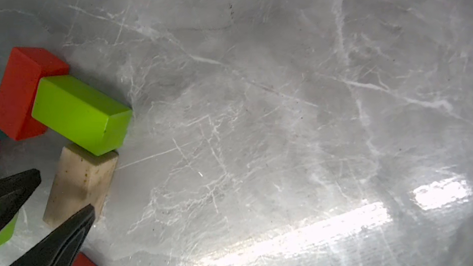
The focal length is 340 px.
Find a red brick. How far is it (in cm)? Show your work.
Pixel: (33, 63)
Opposite edges: (10, 137), (44, 49)
Size in the image = √((44 - 10)² + (137 - 49)²) = 94 px
True size ≈ 6.7 cm
Distance = focal length · true size / size in the image = 340 · 6.7 / 94 = 24.2 cm
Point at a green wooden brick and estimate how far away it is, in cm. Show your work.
Pixel: (90, 118)
Opposite edges: (37, 89), (124, 138)
Size in the image = √((124 - 37)² + (138 - 89)²) = 100 px
True size ≈ 6.8 cm
Distance = focal length · true size / size in the image = 340 · 6.8 / 100 = 23.1 cm
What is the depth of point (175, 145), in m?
0.248
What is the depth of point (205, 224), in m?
0.248
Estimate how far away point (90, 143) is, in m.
0.233
